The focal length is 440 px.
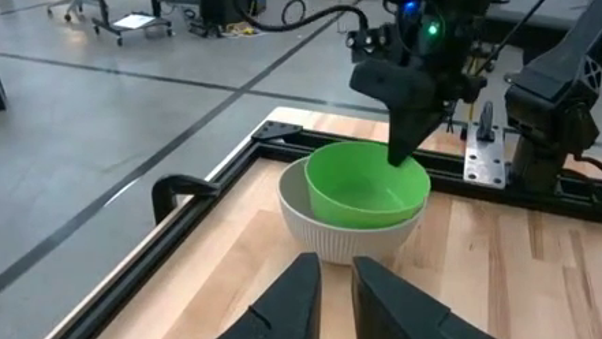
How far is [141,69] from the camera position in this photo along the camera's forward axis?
3.445 metres

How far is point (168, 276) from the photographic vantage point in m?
0.434

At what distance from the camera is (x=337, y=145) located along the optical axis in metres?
0.467

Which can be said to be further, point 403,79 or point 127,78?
point 127,78

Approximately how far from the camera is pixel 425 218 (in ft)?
1.726

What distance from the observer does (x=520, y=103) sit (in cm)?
49.9

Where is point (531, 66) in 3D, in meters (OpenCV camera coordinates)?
(0.256, -0.114, 0.499)

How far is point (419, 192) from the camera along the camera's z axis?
1.431ft

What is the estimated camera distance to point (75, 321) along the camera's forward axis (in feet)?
1.198

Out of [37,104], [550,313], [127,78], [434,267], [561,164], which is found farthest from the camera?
[127,78]

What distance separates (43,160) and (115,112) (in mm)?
603

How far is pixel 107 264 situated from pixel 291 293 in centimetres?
174.6

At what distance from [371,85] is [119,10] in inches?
185.62

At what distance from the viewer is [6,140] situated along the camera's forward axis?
2.477 metres

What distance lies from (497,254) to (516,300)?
6.4 cm

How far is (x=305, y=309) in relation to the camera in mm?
74

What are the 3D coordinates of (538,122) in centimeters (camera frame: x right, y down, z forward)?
(26.1, -5.1, 49.0)

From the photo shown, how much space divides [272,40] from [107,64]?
145.1cm

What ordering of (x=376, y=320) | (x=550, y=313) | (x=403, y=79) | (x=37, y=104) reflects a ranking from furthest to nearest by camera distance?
(x=37, y=104) > (x=550, y=313) > (x=403, y=79) > (x=376, y=320)

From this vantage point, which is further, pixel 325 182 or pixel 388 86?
pixel 325 182

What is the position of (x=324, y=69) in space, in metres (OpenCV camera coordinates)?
(0.177, -0.766, 3.454)

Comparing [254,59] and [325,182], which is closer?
[325,182]

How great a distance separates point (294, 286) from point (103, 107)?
3.076 meters
